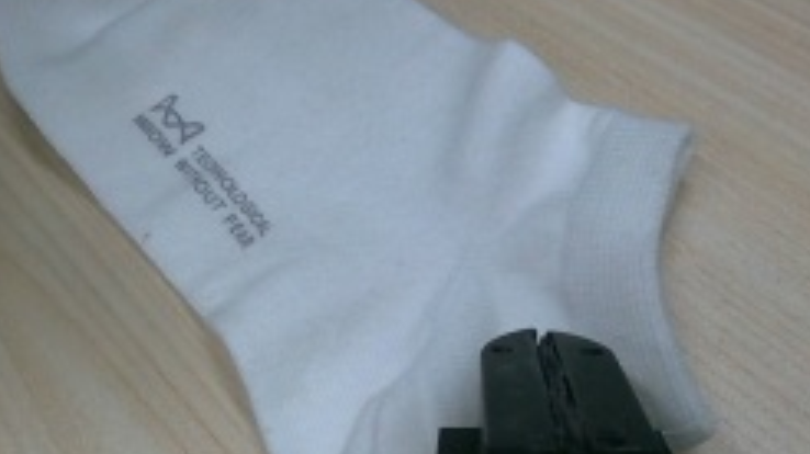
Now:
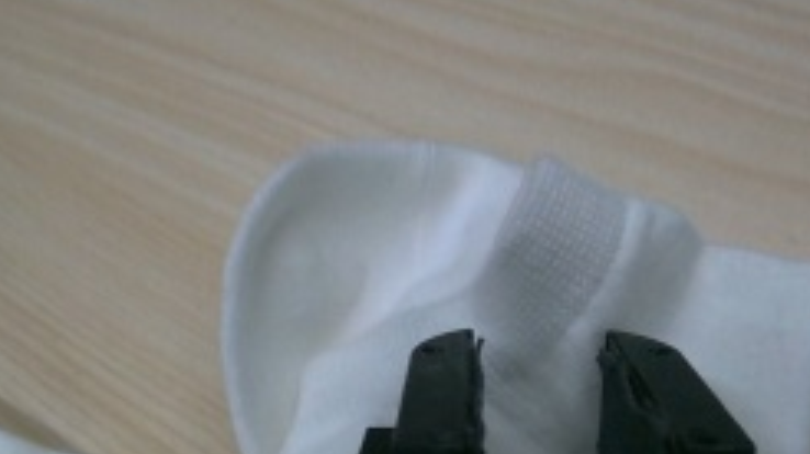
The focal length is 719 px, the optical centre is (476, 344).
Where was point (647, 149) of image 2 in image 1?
out of view
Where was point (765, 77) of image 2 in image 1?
out of view
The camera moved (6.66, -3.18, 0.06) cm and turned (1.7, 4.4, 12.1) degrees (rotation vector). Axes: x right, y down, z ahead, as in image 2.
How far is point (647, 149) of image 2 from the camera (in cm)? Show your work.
Match in image 1: out of view, so can't triangulate
Depth ≈ 14.6 cm
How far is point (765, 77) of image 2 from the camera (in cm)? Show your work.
Match in image 1: out of view, so can't triangulate
Depth ≈ 15.1 cm
